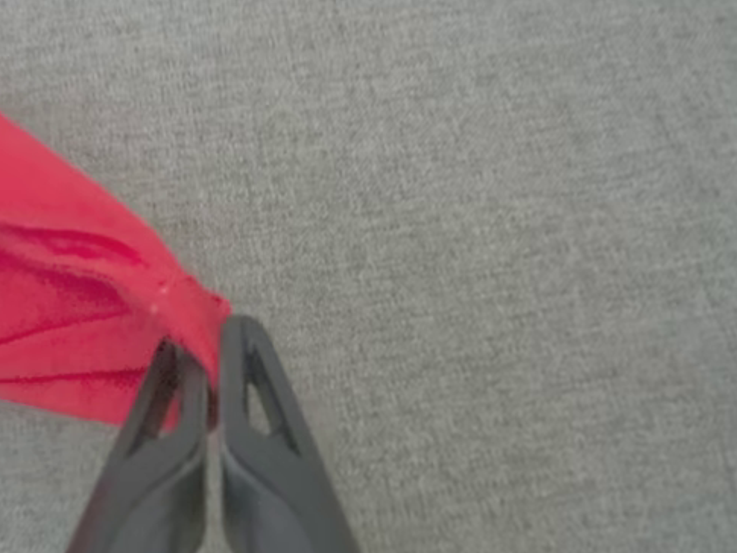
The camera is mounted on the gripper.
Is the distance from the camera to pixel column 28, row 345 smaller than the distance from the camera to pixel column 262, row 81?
Yes.
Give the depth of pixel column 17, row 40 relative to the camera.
About 16.6 cm.
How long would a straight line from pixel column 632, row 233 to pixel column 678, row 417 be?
My estimate is 3.5 cm.
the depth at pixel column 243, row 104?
Roughly 16.0 cm from the viewpoint.
